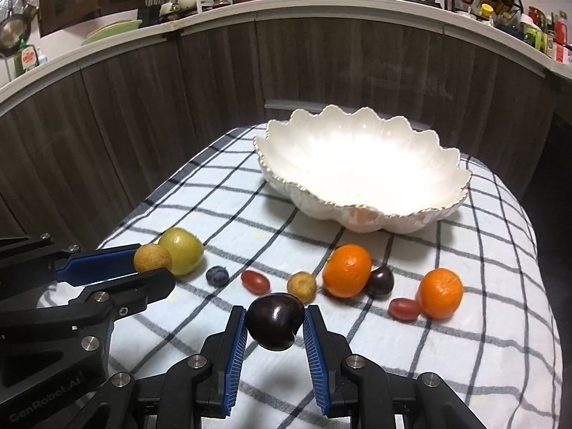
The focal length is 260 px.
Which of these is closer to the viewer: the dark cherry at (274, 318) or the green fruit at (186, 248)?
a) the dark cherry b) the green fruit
a
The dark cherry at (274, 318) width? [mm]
24 millimeters
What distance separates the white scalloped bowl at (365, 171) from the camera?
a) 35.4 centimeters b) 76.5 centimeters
a
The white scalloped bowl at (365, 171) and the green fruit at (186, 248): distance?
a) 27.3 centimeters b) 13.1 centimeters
a
